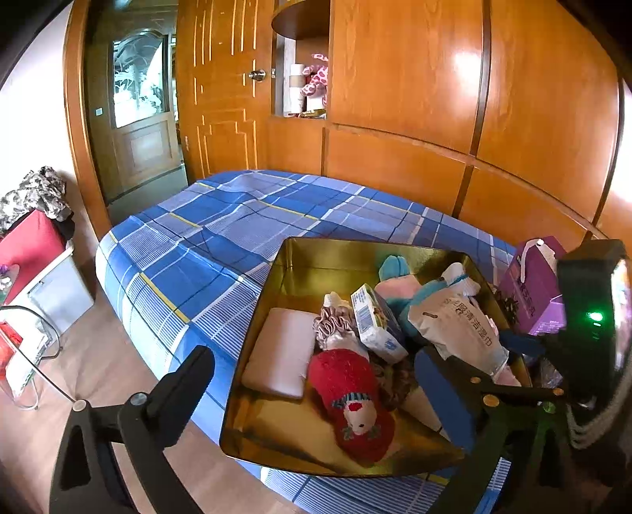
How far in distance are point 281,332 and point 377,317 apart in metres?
0.097

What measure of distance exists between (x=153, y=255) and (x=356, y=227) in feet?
1.267

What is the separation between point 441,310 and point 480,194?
0.447 metres

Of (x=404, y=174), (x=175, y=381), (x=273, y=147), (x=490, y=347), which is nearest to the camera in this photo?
(x=175, y=381)

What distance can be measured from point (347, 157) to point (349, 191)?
117 mm

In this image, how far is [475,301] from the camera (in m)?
0.258

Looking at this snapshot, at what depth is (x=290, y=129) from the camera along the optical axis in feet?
2.121

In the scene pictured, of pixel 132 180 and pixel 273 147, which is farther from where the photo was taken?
pixel 132 180

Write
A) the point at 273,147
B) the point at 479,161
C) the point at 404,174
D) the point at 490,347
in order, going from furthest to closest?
the point at 273,147 > the point at 404,174 > the point at 479,161 > the point at 490,347

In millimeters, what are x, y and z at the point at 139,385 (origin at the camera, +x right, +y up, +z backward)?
(-707, -441, -718)

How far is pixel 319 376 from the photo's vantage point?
0.599 feet

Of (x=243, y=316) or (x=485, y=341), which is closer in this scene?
(x=485, y=341)

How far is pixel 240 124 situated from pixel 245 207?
0.995 meters

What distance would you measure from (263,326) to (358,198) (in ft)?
1.366

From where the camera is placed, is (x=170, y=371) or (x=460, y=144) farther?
(x=460, y=144)

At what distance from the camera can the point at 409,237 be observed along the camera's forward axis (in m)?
0.425

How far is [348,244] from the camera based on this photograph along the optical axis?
331 millimetres

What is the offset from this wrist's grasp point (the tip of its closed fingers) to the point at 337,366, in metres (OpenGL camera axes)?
(0.018, -0.036, -0.050)

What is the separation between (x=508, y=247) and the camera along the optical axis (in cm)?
43.2

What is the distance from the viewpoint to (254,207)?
0.507m

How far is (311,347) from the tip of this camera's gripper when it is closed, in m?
0.103

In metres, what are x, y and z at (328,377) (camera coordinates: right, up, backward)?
(0.011, -0.079, -0.178)

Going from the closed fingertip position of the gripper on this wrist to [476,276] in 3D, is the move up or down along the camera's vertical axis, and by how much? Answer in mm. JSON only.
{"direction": "up", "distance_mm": 34}

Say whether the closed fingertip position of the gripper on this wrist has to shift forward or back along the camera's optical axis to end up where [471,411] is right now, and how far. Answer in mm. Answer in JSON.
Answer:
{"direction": "back", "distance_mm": 72}

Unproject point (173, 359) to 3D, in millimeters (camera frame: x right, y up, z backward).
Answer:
(-173, -103, -251)

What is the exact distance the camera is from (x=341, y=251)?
0.339 metres

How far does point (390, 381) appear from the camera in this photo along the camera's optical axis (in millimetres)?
204
